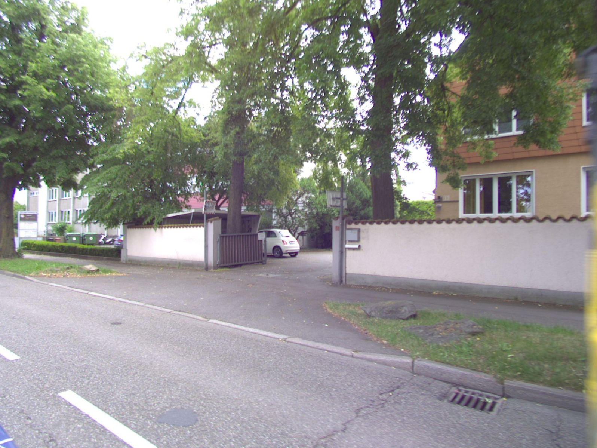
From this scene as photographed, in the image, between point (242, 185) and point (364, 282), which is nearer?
point (364, 282)

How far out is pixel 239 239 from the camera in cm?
1489

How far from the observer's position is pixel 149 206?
16.3m

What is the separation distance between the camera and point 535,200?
1612 centimetres

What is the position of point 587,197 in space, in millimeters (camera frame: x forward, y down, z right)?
(15196, -996, 11018)

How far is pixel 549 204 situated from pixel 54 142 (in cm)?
2251

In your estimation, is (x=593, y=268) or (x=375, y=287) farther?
(x=375, y=287)

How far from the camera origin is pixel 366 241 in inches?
408

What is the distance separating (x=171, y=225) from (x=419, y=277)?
34.2ft

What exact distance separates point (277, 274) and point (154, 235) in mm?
6955

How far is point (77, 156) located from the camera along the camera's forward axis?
60.7 ft

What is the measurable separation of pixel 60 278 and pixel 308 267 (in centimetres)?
904

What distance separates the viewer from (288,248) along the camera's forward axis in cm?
1955

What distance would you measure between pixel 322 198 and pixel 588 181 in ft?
46.6

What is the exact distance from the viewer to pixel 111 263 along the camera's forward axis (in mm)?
17777

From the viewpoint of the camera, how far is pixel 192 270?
14166mm

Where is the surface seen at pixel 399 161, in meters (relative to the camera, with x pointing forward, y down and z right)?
(8.14, -1.30, 2.14)

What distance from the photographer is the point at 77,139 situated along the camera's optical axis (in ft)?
61.2

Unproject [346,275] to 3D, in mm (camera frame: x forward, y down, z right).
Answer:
(10600, 1413, 1317)

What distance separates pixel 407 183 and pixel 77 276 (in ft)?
41.6

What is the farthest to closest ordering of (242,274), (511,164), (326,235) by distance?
1. (326,235)
2. (511,164)
3. (242,274)

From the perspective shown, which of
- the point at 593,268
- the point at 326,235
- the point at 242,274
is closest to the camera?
the point at 593,268

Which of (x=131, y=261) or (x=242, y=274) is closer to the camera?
(x=242, y=274)
